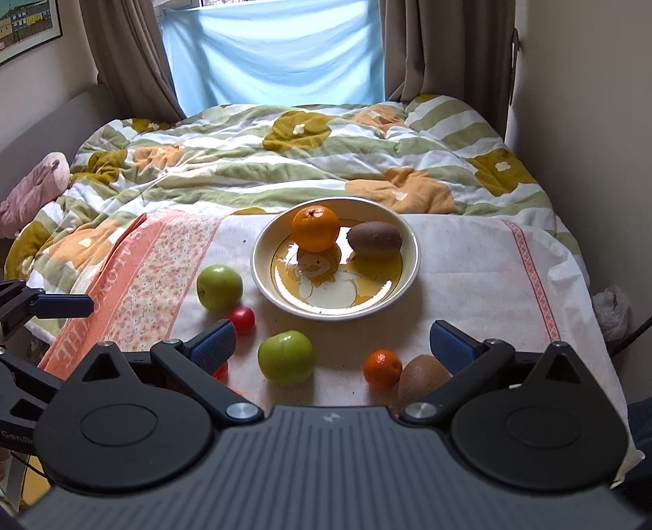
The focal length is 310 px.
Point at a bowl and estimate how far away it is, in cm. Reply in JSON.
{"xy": [358, 210], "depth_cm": 41.7}
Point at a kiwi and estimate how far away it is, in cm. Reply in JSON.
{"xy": [377, 240], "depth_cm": 35.0}
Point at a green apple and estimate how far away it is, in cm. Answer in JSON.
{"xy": [286, 361], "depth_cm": 25.1}
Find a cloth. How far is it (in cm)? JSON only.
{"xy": [288, 52], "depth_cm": 128.1}
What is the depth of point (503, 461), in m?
0.037
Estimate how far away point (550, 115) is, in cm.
83.2
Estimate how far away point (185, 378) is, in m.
0.067
